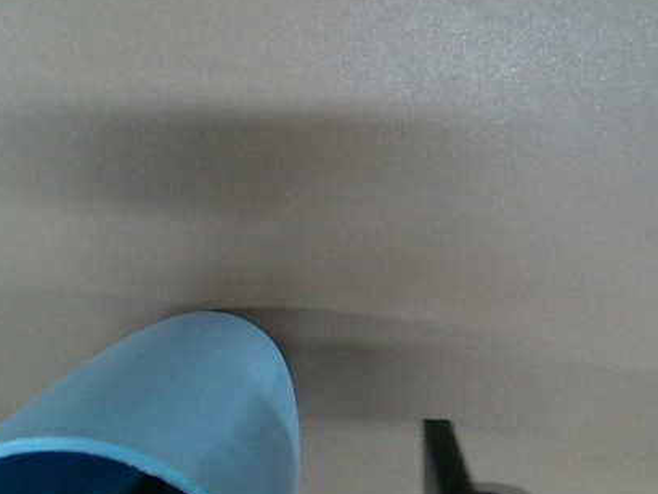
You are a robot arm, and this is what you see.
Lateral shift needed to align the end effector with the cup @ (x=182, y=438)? 1 in to the left
